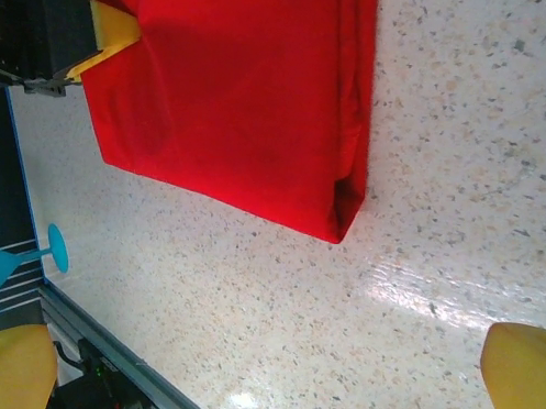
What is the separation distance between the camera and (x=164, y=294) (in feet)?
1.314

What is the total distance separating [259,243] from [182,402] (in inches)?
9.54

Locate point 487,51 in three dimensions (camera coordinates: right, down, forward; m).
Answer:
(0.079, -0.057, 0.158)

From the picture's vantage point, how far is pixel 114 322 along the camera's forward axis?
52.0 cm

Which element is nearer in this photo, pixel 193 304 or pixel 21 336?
pixel 21 336

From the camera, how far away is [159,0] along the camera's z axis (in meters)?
0.258

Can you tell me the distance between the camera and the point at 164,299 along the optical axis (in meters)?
0.403

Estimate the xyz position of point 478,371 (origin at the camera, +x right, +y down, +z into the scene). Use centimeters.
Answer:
(9.0, 7.2, 19.2)

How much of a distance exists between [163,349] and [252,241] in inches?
8.37

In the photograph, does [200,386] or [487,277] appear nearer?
[487,277]

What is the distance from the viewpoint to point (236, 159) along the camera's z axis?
0.247 metres

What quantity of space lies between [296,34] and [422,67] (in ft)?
0.199

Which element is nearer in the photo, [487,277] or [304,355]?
[487,277]

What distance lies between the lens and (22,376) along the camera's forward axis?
0.274 ft

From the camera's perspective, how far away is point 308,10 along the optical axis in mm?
192

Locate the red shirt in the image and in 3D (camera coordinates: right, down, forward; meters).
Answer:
(237, 62), at (-0.019, -0.078, 0.231)

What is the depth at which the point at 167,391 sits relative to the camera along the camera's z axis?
45.4cm

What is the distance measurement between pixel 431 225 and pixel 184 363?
0.296 meters
